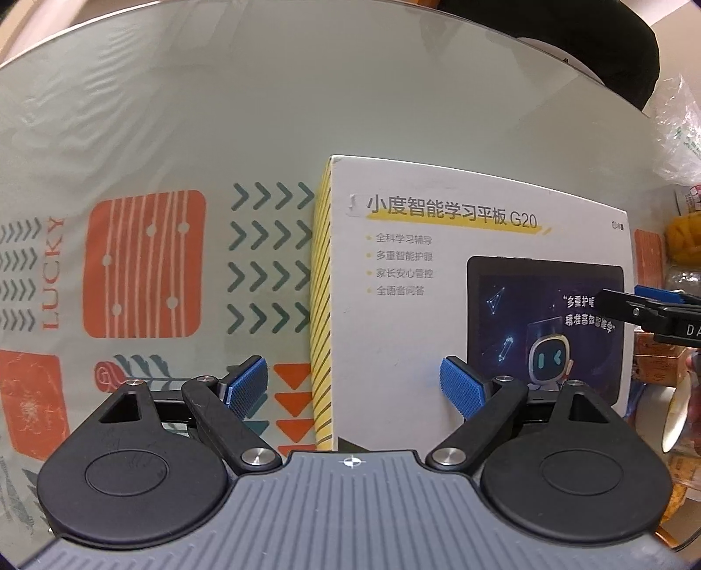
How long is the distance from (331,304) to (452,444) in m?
0.090

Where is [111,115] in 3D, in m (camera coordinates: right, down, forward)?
(-0.201, -0.138, 0.186)

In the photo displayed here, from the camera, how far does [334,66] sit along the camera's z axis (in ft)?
0.748

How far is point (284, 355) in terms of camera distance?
207 millimetres

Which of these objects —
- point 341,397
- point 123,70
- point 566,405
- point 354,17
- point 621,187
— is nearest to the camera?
point 566,405

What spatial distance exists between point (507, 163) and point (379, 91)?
12.8 cm

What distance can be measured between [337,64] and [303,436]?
28.9cm

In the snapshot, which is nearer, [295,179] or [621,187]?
[295,179]

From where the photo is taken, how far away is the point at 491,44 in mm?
270

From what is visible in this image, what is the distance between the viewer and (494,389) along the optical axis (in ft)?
0.318

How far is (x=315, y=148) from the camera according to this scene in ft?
0.721

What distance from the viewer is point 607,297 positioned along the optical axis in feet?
0.565

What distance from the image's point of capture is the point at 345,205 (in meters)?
0.148

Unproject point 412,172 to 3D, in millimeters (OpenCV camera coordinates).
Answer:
(29, -55, 157)

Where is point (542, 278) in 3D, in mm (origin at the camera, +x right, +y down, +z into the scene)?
(111, -2, 171)

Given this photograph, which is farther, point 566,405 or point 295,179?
point 295,179

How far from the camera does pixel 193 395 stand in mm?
84

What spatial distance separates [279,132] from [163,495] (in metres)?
0.228

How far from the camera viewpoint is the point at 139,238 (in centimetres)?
19.0

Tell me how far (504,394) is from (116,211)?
25.3 centimetres

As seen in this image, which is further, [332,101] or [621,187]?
[621,187]

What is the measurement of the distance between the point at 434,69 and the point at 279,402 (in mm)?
306

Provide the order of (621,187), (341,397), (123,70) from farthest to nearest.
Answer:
(621,187) → (123,70) → (341,397)
